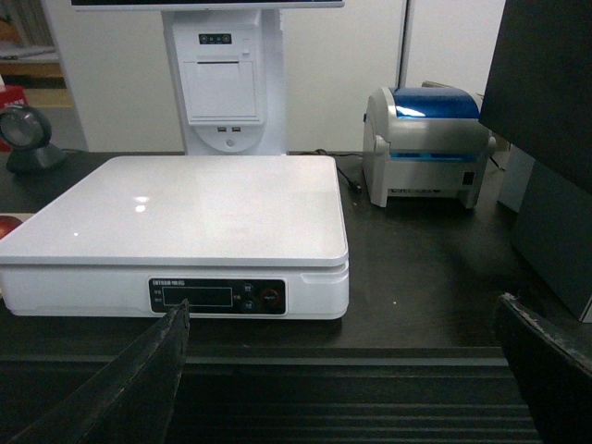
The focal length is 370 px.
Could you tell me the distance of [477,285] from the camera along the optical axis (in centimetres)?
45.6

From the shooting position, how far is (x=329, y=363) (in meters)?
0.38

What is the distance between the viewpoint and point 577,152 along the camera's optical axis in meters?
0.32

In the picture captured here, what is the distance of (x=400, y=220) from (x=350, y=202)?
0.10 meters

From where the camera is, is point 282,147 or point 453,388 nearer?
point 453,388

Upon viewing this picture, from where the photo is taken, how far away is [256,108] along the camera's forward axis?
1.960ft

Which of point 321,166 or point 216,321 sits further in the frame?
point 321,166

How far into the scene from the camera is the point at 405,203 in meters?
0.64

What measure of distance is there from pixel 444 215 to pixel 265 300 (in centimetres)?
36.3

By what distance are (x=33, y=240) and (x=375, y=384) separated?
381 mm

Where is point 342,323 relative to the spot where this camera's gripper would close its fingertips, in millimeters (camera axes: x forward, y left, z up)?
(299, -33, -75)

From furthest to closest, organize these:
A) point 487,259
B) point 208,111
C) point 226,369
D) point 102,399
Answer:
point 208,111 → point 487,259 → point 226,369 → point 102,399

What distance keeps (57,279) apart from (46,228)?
0.228 ft

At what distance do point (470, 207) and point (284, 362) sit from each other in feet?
1.38

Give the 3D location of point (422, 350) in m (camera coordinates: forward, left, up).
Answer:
(0.376, -0.118, -0.118)

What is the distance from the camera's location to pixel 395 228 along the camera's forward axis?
1.872 feet

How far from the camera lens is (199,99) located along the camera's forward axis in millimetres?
590

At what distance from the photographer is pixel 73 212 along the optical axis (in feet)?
1.43

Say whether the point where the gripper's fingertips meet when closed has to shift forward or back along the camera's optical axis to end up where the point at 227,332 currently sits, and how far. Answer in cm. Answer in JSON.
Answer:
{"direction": "forward", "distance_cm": 28.1}

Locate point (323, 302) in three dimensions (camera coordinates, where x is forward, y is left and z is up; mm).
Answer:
(380, -20, -71)

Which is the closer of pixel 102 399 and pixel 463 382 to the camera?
pixel 102 399

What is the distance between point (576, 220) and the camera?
1.285ft

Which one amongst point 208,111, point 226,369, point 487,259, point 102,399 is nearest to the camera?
point 102,399

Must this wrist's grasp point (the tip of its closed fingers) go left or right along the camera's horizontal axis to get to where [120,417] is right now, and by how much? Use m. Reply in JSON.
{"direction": "left", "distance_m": 0.043}

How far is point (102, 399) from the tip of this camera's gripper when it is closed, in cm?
5.7

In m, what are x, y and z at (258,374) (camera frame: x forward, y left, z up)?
(0.375, 0.045, -0.142)

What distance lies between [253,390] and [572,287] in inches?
14.05
